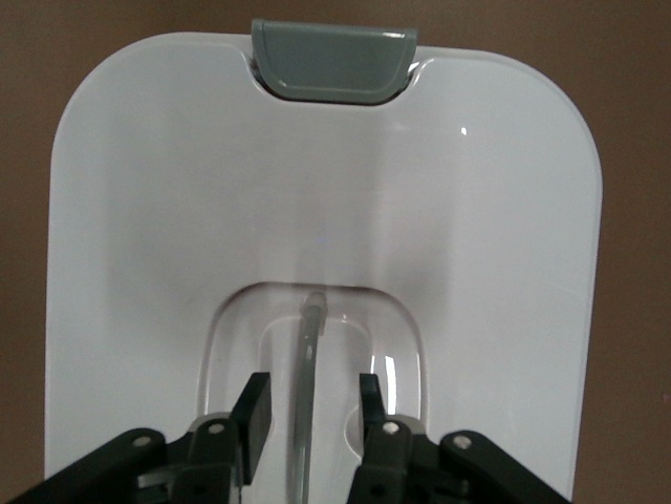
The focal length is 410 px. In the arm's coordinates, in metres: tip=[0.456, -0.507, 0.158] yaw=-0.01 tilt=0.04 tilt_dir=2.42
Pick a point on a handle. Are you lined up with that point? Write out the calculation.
Handle: pixel (306, 368)
Spot straight below the gripper: (314, 404)
Gap right in the picture ≈ -0.002 m
Gap up in the picture ≈ 0.015 m
Picture right, in the arm's axes = (cos(yaw), sin(yaw)) = (cos(-0.01), sin(-0.01)) = (1.000, -0.010)
Picture up, in the arm's axes = (-sin(yaw), cos(yaw)) = (0.010, 1.000)
Move = gap right * picture right + gap up * picture up = -0.002 * (1.000, -0.010) + 0.015 * (0.010, 1.000) = (-0.002, 0.015) m
Goal = tip + move = (0.456, -0.507) + (-0.002, 0.015) = (0.454, -0.492) m
Length of the move = sqrt((-0.002)^2 + 0.015^2) = 0.015 m
Lined up (within 0.02 m)? 0.015 < 0.02, so yes
